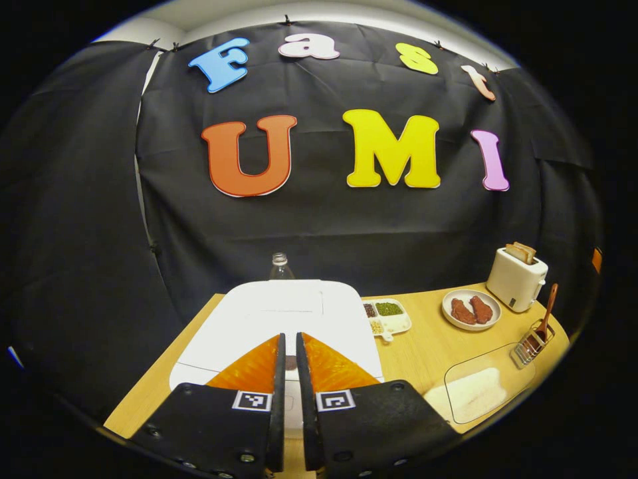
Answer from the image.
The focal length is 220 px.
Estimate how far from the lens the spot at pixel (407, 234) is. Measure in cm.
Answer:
68.7cm
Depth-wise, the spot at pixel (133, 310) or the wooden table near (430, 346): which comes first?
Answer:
the wooden table near (430, 346)
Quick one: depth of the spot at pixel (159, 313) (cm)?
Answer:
62.0cm
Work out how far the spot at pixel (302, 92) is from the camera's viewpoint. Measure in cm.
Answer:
53.1cm
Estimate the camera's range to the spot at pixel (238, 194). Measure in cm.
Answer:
62.8cm
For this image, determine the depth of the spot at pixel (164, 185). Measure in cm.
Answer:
56.5cm
